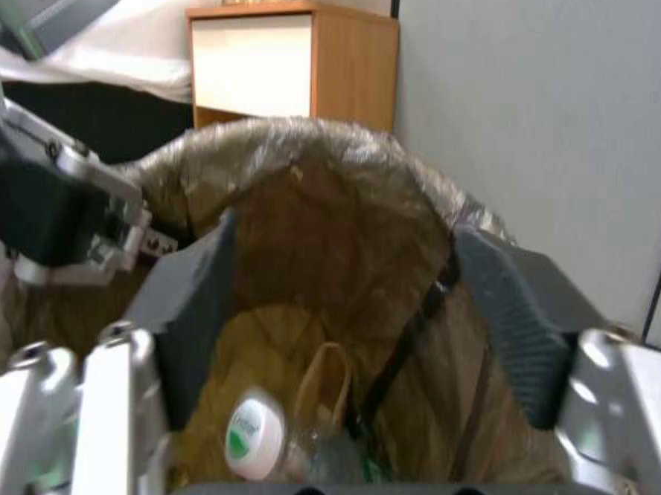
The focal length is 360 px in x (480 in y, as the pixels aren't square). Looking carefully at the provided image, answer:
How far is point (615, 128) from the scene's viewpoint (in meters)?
0.645

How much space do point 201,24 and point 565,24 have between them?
28.43 inches

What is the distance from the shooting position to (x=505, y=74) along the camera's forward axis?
73.7cm

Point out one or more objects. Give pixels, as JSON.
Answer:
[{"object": "clear bottle", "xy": [257, 437]}]

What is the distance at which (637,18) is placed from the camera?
1.963 feet

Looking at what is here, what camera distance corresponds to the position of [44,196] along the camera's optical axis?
159mm

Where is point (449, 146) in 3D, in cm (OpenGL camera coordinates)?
(27.0, 17.4, -84.2)

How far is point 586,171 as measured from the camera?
68.6 cm

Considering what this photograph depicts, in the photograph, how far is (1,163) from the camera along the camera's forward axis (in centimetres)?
15.8

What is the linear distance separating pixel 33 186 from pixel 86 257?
3.2cm

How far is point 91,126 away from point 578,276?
105.4 cm

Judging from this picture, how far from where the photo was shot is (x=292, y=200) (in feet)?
0.743

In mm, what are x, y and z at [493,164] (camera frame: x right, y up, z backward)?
(348, 134, -790)

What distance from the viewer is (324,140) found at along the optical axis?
0.201 meters

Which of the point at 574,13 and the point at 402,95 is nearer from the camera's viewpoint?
the point at 574,13

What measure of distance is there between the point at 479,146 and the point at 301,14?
1.417 ft

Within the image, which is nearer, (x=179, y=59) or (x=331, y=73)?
(x=331, y=73)
